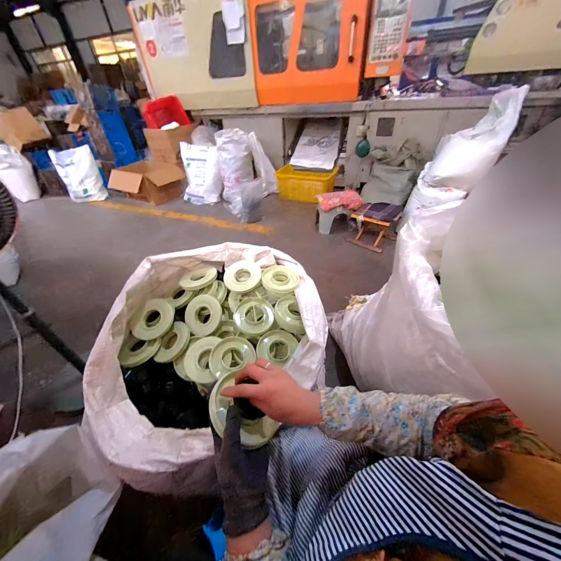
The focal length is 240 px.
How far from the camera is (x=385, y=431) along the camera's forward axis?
0.369m

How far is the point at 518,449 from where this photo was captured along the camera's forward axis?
0.582 ft

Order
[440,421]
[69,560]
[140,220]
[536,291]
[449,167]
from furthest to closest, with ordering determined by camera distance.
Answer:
[140,220] → [449,167] → [536,291] → [69,560] → [440,421]

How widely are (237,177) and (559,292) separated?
2557 millimetres

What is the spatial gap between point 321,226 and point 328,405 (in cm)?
192.4

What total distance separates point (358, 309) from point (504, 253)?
523 mm

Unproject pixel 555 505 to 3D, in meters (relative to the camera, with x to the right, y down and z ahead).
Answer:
(0.173, 0.141, 0.153)

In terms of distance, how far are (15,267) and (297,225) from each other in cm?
208.3

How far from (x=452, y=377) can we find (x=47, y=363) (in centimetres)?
144.2

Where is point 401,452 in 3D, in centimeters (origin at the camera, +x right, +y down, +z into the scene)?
(18.4, 26.1, 37.1)

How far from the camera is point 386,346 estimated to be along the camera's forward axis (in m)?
0.683

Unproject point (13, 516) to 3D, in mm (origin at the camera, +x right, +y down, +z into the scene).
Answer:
(-842, 743, 769)

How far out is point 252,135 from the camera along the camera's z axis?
2549 millimetres

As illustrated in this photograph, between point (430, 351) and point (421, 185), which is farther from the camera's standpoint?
point (421, 185)

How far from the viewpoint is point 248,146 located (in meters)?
2.575

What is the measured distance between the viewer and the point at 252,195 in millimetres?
2308

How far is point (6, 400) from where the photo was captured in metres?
1.013

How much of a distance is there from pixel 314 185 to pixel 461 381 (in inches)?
98.25

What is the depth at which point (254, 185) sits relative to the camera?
2.273m

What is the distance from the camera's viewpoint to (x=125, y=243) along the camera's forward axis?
7.237 feet

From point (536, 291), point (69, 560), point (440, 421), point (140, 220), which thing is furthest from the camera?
point (140, 220)

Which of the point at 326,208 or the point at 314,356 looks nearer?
the point at 314,356

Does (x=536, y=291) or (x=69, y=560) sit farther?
(x=536, y=291)
